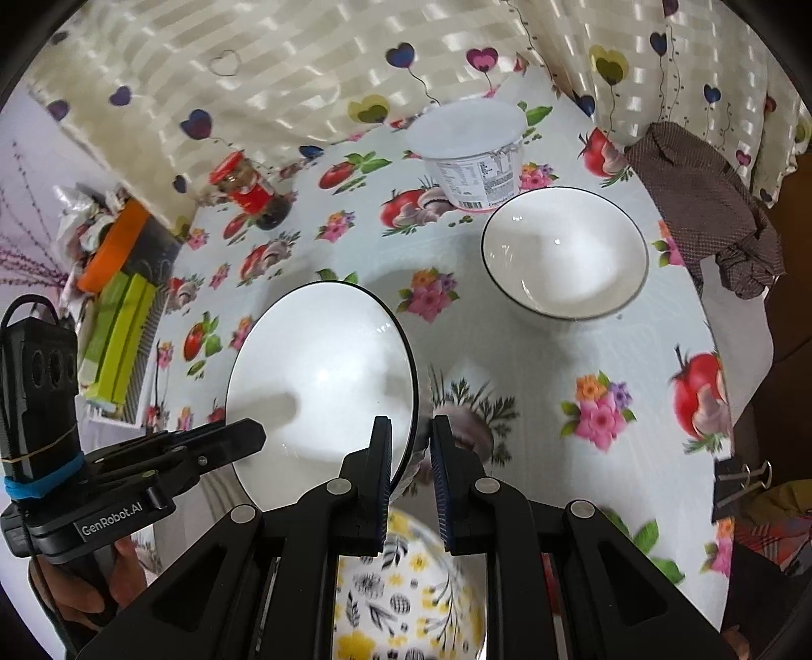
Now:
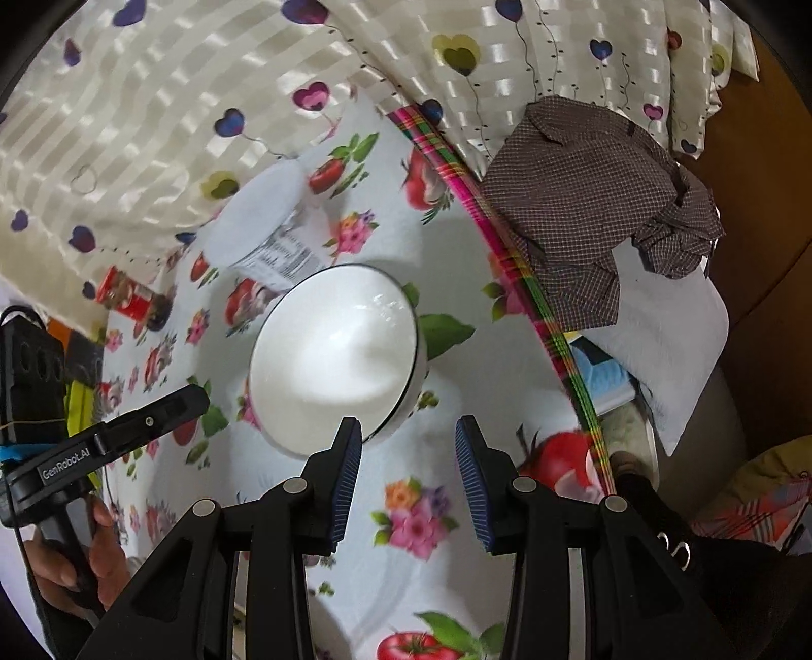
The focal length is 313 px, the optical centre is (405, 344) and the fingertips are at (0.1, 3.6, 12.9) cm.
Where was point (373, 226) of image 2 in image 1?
[553, 177]
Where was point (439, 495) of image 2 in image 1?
[622, 390]
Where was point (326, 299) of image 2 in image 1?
[566, 208]
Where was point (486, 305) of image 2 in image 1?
[654, 255]
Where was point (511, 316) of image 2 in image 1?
[673, 265]
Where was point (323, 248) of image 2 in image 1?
[518, 178]
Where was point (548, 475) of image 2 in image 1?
[693, 386]
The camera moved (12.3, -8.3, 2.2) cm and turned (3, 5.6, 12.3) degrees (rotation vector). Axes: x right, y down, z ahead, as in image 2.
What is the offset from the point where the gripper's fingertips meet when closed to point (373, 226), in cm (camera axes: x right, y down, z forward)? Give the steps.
In image 1: (553, 177)
Lens distortion: too large to triangulate
Estimated depth ≈ 27.9 cm
Right of the camera ≈ -3.0 cm
Down from the camera ≈ -11.1 cm
From the fingertips = (right, down, depth) − fingertips = (-3.0, -11.1, 27.9) − (0.1, 3.6, 12.9) = (-3.1, -14.7, 15.0) cm
Between the fingers? no
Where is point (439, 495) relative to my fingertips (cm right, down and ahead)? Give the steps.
In image 1: (622, 390)
Lens distortion: too large to triangulate
Estimated depth ≈ 17.8 cm
Right of the camera ≈ 2.1 cm
Down from the camera ≈ 9.4 cm
From the fingertips = (right, down, depth) − fingertips = (2.1, 9.4, 17.8) − (0.1, 3.6, 12.9) = (2.0, 5.8, 4.9) cm
Between the fingers? no
